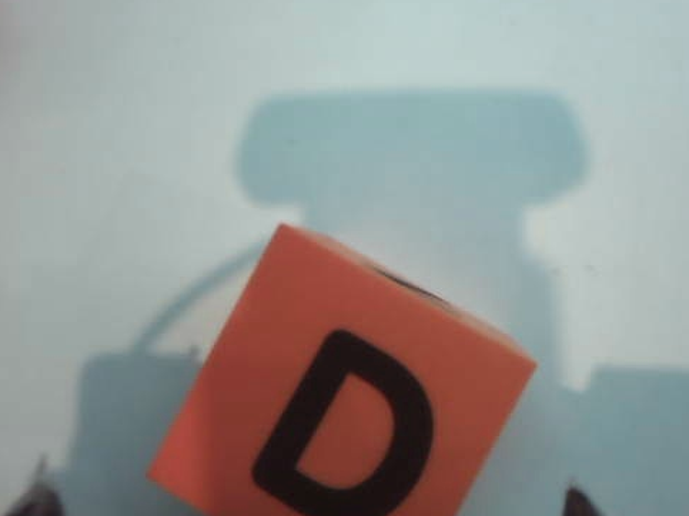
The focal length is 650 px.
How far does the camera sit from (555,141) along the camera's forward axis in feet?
0.517

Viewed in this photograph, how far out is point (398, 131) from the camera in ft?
0.534

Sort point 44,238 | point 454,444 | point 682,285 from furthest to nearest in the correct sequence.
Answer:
point 44,238
point 682,285
point 454,444

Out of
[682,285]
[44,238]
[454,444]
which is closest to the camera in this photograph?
[454,444]

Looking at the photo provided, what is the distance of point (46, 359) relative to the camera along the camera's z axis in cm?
17.4

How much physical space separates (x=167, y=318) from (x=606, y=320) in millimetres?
110

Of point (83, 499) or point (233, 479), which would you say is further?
point (83, 499)

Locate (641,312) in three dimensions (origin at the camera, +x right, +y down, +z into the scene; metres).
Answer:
(0.071, 0.013, 0.154)

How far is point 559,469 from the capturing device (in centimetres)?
15.6

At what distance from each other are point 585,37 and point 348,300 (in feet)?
0.313

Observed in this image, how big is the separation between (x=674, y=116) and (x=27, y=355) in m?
0.175

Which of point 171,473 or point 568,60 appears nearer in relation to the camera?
point 171,473

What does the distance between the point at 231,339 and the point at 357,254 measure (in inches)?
2.13

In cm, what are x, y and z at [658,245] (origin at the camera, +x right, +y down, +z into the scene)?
(7.6, -0.3, 15.4)

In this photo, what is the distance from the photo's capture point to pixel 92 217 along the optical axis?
0.174 metres

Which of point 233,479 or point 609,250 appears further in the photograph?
point 609,250

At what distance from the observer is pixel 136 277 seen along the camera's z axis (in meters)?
0.172

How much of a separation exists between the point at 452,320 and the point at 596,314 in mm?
63

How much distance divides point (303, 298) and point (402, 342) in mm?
19

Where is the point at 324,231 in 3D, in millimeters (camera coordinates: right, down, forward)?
(-5, -7, 165)

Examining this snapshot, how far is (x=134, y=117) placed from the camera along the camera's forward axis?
0.173 m

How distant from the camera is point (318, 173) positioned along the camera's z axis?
0.166 meters

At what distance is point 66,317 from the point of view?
0.571ft
